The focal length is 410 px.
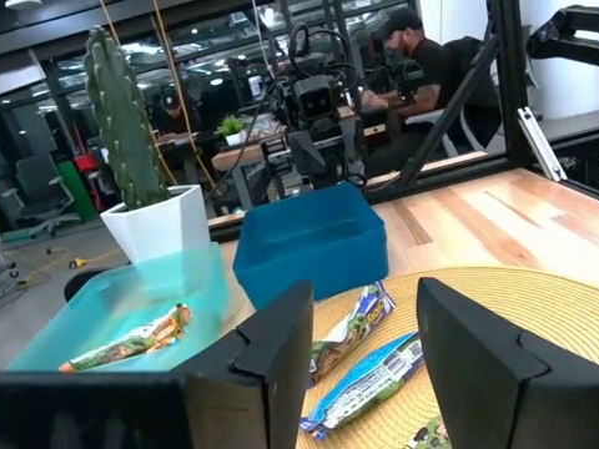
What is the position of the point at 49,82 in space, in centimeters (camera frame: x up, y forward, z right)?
(132.4, 395.5, -232.7)

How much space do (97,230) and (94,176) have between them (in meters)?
0.543

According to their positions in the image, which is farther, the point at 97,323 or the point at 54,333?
the point at 97,323

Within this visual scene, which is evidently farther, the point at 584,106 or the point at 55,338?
the point at 584,106

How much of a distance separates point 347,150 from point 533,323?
307mm

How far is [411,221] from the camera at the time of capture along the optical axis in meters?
0.628

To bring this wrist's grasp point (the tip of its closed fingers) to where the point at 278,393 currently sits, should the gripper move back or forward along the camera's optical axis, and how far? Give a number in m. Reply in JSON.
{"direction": "back", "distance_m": 0.041}

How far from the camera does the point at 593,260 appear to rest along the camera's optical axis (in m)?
0.395

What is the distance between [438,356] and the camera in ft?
0.286

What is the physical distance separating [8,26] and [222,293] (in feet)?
14.806

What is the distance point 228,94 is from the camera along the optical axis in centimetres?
387.2

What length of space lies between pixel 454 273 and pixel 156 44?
4160 millimetres

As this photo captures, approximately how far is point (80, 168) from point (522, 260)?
14.774 feet

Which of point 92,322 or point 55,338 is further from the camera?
point 92,322

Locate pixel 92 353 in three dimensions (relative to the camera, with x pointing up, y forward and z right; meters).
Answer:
(-0.134, 0.433, -0.213)

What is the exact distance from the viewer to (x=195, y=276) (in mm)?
596

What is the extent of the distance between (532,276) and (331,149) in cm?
31.5

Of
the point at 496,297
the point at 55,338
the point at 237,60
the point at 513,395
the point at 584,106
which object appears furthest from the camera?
the point at 237,60

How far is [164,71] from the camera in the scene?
395.2cm

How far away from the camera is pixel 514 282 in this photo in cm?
39.6

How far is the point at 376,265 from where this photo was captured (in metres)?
0.469

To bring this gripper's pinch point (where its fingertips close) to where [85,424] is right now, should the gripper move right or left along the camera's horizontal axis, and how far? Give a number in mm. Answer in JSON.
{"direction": "left", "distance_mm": 38}

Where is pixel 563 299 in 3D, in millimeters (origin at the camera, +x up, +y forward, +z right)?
(-69, 350, 243)

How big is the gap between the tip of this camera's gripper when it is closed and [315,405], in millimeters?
248

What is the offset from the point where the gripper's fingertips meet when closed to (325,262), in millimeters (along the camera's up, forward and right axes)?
(-23, 352, 11)

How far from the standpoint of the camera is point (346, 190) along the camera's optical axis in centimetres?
67.4

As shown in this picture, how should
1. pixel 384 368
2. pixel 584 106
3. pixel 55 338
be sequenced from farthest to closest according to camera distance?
1. pixel 584 106
2. pixel 55 338
3. pixel 384 368
